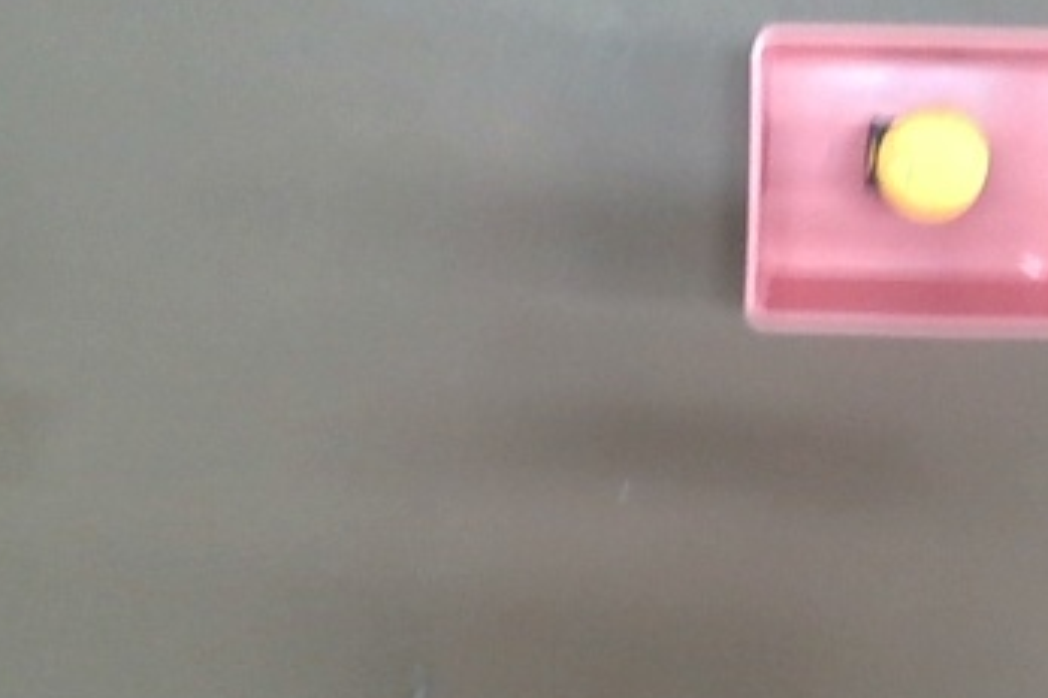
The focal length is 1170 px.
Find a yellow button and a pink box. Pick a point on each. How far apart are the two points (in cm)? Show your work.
Yellow button: pixel (928, 158), depth ≈ 41.6 cm
Pink box: pixel (1034, 264), depth ≈ 50.5 cm
Gap across the image ≈ 7.2 cm
Depth gap = 50.5 − 41.6 = 8.9 cm
Straight-line distance = √(gap across the image² + depth gap²) = √(7.2² + 8.9²) = 11.4 cm
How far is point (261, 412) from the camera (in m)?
0.530
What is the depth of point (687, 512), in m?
0.535
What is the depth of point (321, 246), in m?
0.513
